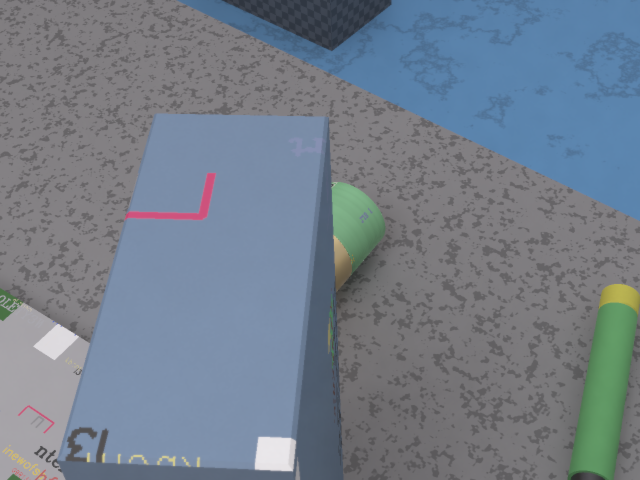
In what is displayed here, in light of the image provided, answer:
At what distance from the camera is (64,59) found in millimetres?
529

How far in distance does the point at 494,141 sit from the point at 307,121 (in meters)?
1.339

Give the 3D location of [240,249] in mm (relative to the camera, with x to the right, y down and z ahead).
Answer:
(-15, 2, 192)

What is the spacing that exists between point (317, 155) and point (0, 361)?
22.0cm

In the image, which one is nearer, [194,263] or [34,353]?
[194,263]

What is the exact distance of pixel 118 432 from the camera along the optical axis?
165mm

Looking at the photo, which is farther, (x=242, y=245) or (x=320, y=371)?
(x=320, y=371)

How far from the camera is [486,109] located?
1.574m

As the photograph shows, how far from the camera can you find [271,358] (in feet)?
0.572

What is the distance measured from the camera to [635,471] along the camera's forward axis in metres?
0.354

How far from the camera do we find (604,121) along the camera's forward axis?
5.066ft

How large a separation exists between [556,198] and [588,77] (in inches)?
48.85

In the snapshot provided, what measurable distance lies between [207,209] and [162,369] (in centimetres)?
3.9

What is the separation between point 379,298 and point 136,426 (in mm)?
251

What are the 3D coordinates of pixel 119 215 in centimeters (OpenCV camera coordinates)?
(-9.0, -1.1, 44.9)

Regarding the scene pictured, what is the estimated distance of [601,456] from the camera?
0.342 meters

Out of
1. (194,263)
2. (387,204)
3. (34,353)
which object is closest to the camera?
(194,263)

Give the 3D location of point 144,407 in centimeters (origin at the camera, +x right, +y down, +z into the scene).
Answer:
(-2.9, 2.8, 16.9)

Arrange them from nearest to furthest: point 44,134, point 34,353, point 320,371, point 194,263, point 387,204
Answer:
point 194,263 → point 320,371 → point 34,353 → point 387,204 → point 44,134

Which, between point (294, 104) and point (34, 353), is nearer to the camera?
point (34, 353)

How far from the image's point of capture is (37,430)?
14.18 inches

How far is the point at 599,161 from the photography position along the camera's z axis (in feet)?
4.870

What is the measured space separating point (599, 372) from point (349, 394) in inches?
3.64
